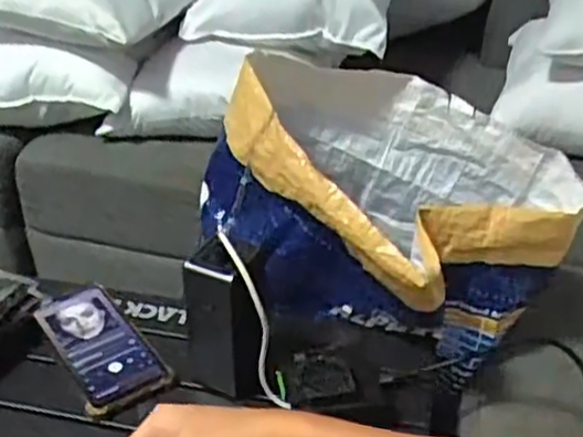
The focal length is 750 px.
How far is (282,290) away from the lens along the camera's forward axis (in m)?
0.712

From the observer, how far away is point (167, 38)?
115.9 centimetres

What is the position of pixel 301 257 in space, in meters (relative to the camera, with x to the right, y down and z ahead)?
(0.009, 0.036, 0.679)

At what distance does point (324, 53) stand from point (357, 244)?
592 millimetres

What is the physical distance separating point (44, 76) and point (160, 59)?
0.203 metres

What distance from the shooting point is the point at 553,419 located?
68.5 cm

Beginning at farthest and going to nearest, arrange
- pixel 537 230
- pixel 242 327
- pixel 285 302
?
pixel 285 302, pixel 537 230, pixel 242 327

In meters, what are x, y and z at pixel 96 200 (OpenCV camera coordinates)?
(-0.296, -0.028, 1.126)

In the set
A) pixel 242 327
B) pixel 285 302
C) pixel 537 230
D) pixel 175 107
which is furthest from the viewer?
pixel 175 107

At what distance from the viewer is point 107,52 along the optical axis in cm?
106.6

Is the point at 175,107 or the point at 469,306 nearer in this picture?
the point at 469,306

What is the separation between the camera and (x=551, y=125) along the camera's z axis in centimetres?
109.3

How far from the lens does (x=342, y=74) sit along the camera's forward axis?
0.725 metres

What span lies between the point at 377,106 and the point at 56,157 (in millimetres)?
554

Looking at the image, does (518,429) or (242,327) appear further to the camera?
(518,429)

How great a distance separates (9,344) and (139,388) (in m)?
0.133

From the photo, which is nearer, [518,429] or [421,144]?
[518,429]

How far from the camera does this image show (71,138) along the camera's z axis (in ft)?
3.605

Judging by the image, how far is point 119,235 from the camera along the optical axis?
1.158 meters

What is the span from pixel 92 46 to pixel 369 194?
0.493 metres

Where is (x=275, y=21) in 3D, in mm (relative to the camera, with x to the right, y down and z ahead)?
(-28, -338, 1278)

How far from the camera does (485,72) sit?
1515 millimetres

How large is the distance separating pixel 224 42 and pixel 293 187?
1.819 feet
